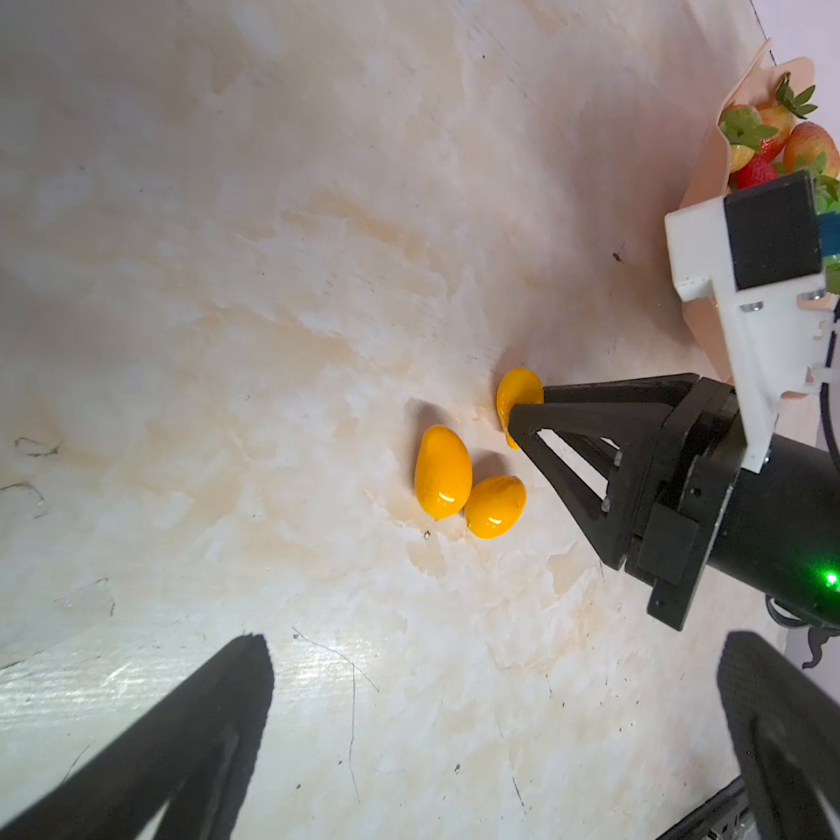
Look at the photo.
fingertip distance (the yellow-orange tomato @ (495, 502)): 132 millimetres
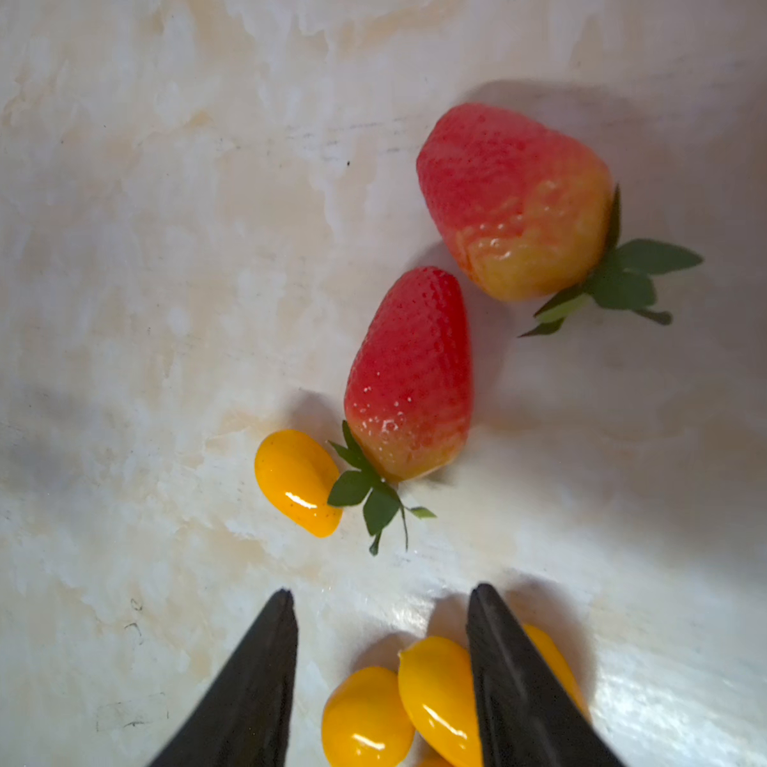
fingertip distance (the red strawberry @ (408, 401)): 51 millimetres
